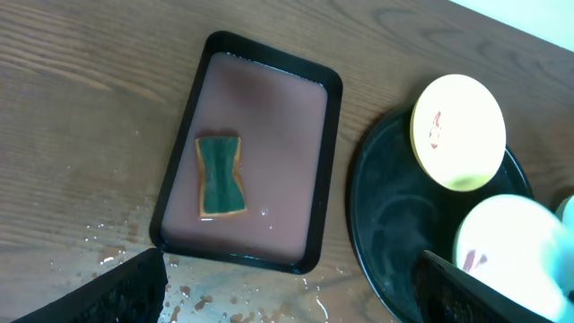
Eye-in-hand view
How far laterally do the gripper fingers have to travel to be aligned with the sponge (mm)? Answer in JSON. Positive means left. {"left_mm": 78}
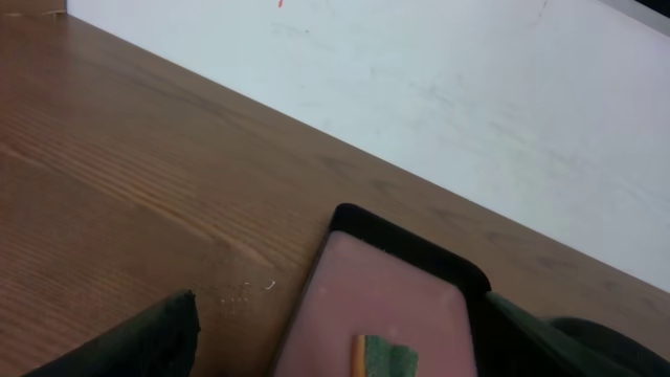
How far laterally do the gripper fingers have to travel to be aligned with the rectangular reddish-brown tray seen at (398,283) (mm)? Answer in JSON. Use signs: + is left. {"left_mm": -64}
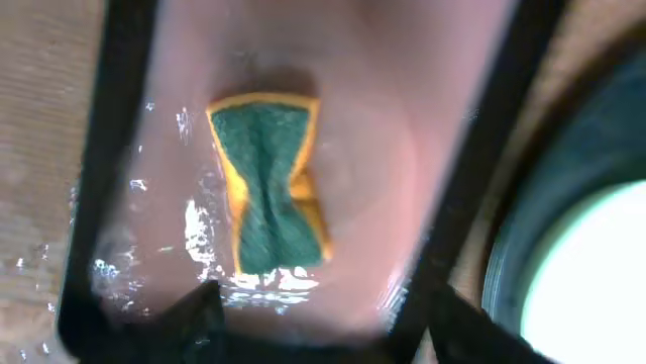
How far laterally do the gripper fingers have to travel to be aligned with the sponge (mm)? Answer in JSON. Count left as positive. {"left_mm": 27}
